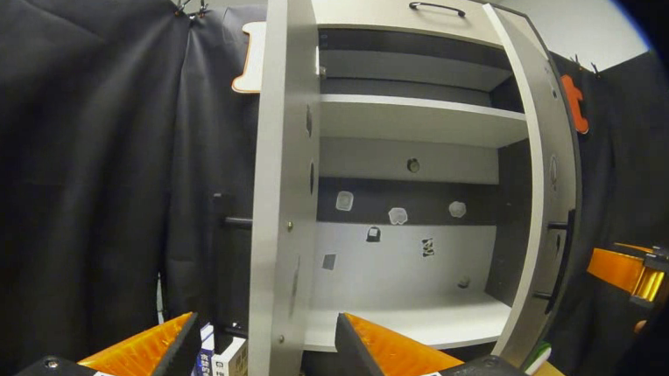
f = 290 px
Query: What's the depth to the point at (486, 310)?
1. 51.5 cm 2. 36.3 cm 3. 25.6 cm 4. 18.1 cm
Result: 1
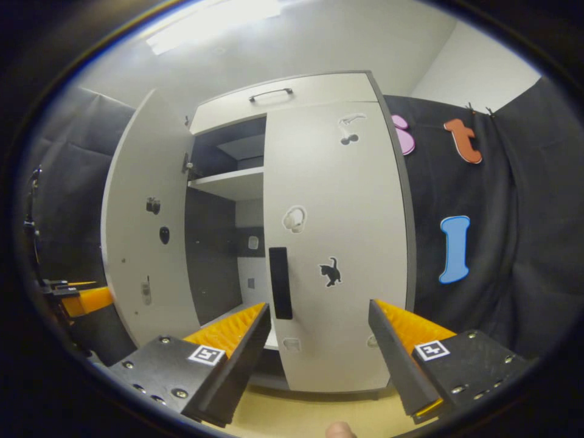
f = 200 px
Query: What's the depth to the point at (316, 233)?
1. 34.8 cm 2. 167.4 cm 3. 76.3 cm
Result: 1
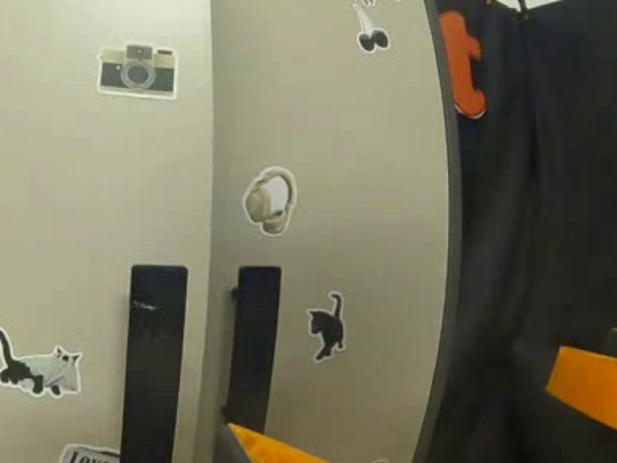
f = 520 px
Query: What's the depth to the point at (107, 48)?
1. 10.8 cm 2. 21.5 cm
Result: 2
